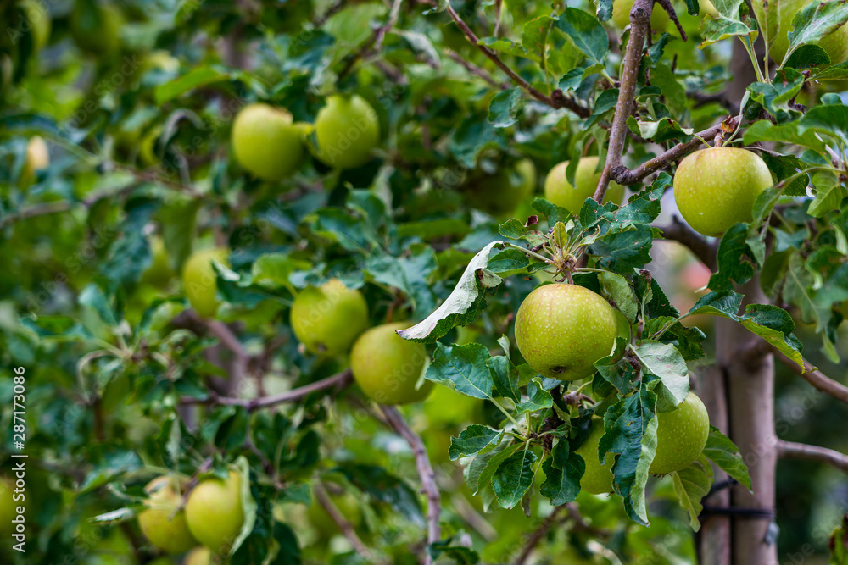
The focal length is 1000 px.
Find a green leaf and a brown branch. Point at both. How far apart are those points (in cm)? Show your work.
Green leaf: pixel (458, 301), depth ~ 69.5 cm
Brown branch: pixel (276, 398), depth ~ 111.5 cm
Difference in the image plane ~ 22.2 cm
Depth difference = 111.5 - 69.5 = 42.0 cm
Straight-line distance = sqrt(difference in the image plane**2 + depth difference**2) = sqrt(22.2**2 + 42.0**2) = 47.5 cm
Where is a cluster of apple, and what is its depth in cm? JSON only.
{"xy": [573, 356], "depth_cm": 69.2}
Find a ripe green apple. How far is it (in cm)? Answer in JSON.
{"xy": [719, 188], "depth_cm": 70.3}
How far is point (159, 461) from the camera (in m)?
1.14
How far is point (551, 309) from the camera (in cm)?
69.2
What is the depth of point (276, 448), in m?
1.11
